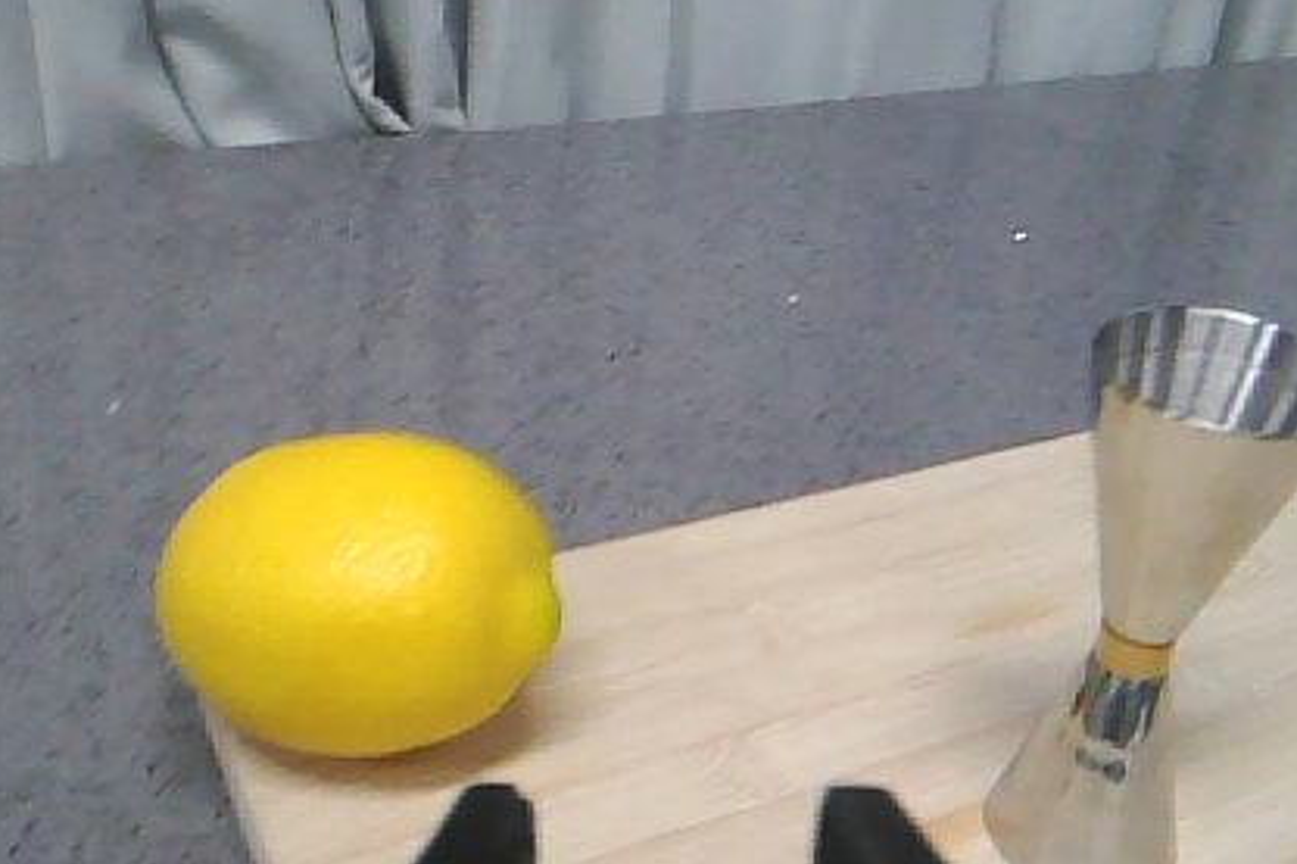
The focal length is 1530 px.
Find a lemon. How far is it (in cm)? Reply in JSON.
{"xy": [356, 603], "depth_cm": 29.9}
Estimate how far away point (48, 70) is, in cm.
60.1
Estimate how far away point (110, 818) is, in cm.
33.7
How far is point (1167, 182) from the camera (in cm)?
71.8
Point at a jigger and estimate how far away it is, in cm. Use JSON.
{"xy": [1217, 407], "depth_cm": 28.5}
